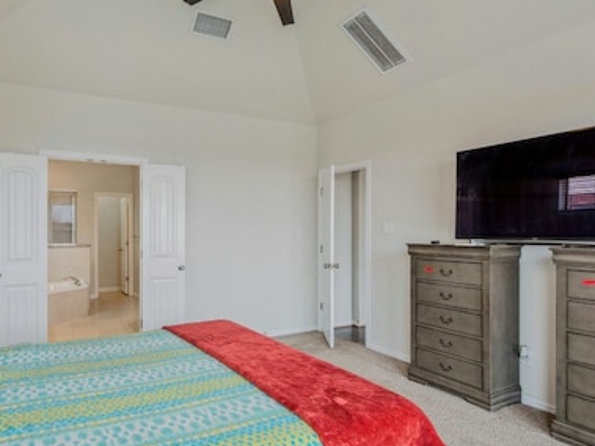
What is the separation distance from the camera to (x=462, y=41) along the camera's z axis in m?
3.68

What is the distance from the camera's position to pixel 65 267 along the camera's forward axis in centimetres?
723

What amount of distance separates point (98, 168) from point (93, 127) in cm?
390

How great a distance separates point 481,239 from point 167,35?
3.34 meters

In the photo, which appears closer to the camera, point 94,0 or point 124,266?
point 94,0

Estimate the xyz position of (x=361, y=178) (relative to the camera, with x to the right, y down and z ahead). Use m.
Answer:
(0.85, -0.59, 5.93)

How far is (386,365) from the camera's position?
4205 millimetres

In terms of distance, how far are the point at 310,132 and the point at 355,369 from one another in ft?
10.3

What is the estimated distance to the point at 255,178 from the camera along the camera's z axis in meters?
5.31

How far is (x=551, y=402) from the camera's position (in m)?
3.24

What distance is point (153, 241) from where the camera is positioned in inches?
177

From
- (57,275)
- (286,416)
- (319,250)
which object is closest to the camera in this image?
(286,416)

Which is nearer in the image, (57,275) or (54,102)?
(54,102)

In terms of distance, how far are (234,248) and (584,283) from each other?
348 centimetres

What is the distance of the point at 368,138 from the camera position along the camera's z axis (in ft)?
16.1

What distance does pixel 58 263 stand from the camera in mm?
7152

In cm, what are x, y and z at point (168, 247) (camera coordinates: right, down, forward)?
(-144, 28, 458)

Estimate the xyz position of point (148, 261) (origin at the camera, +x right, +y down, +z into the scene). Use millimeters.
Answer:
(-1639, 426, 4473)

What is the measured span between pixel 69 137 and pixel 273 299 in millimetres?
2967

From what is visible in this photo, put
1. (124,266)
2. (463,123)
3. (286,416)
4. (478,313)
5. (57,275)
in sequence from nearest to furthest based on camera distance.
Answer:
(286,416)
(478,313)
(463,123)
(57,275)
(124,266)

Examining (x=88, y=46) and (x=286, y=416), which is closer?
(x=286, y=416)

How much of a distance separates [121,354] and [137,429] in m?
0.97

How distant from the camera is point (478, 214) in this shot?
3.59 m
